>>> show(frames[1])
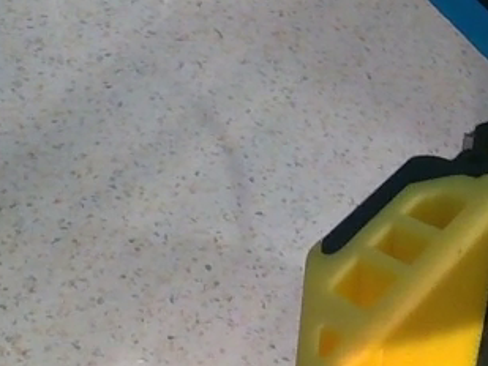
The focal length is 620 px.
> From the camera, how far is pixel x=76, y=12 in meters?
0.396 m
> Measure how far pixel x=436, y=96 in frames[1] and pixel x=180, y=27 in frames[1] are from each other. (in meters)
0.210 m
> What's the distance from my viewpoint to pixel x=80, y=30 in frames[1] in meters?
0.391 m
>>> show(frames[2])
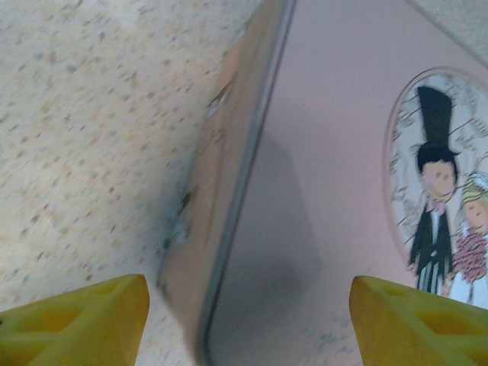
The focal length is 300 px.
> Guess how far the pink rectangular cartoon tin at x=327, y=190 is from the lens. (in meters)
0.113 m
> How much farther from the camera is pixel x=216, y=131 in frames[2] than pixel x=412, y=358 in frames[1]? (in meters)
0.036 m
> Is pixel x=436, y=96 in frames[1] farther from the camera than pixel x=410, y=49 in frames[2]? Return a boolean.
true
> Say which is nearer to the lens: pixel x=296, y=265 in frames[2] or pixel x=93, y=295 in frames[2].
pixel x=93, y=295 in frames[2]
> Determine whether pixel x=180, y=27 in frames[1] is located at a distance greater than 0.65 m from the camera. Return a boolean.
false
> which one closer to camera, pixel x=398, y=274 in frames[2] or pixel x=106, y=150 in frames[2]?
pixel x=398, y=274 in frames[2]
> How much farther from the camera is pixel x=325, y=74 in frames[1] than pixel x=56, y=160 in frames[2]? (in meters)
0.306 m
